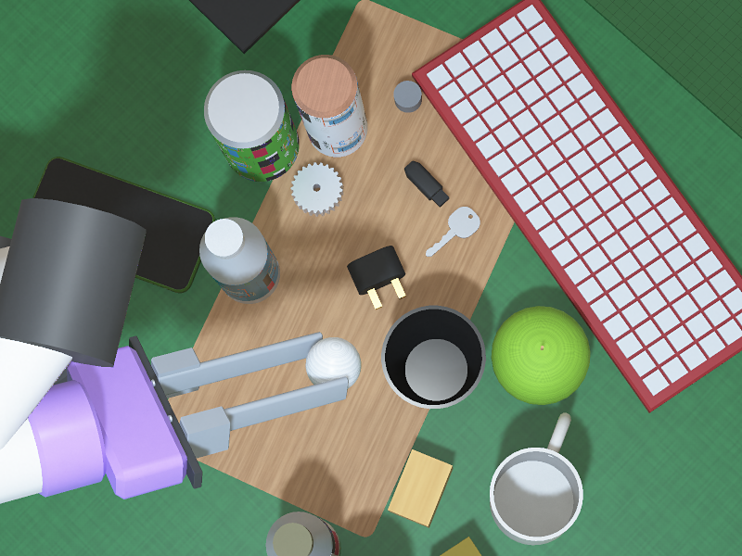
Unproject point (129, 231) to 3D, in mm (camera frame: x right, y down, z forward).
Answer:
(-153, -30, 1115)

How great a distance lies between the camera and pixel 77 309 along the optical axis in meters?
1.092

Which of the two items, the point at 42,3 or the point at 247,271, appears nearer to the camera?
the point at 247,271

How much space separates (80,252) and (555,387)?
18.84 inches

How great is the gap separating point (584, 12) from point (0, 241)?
0.563m

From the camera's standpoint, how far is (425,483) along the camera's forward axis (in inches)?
57.00

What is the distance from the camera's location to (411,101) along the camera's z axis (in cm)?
152.4

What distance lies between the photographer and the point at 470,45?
1.529 meters

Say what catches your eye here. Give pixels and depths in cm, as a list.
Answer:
- ball (333, 361): 123.5 cm
- keyboard (590, 200): 149.7 cm

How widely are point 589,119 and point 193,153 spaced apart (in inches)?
13.66

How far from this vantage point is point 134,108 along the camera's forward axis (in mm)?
1557

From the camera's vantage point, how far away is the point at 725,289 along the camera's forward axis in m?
1.476

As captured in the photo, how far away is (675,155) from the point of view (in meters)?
1.518

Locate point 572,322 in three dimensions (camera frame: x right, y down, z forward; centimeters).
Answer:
(16.5, 3.6, 144.0)

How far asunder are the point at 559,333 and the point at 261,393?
26.5 centimetres

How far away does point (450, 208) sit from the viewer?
1.521 metres
